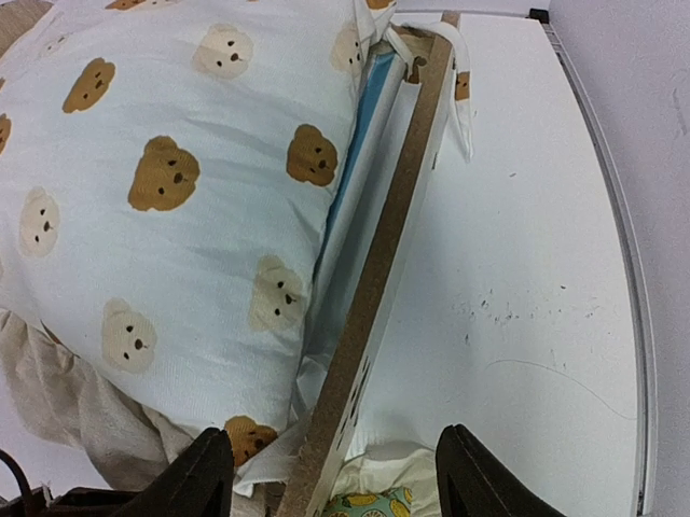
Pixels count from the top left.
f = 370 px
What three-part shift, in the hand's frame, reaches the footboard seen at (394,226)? Approximately 0.028 m right, 0.025 m up and 0.101 m forward.
